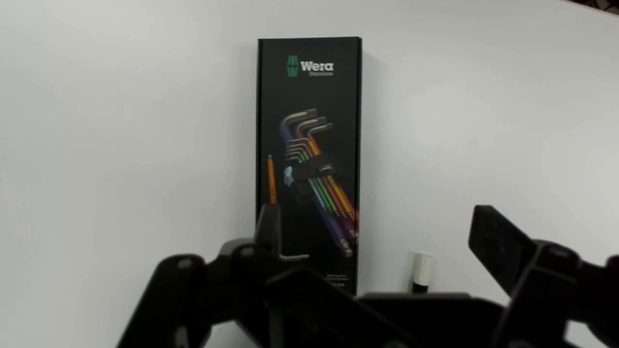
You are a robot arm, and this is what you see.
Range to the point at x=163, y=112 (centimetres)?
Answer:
Approximately 37.0 centimetres.
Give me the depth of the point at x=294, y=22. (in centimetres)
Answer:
Its depth is about 35.8 centimetres.
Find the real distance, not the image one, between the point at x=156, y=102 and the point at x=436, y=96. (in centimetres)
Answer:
I'd say 28.6 centimetres.
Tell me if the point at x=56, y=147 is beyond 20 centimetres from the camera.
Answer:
yes
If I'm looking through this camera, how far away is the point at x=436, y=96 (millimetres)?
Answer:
Estimated at 353 millimetres.
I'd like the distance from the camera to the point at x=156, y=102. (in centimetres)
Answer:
I'd say 37.0 centimetres.
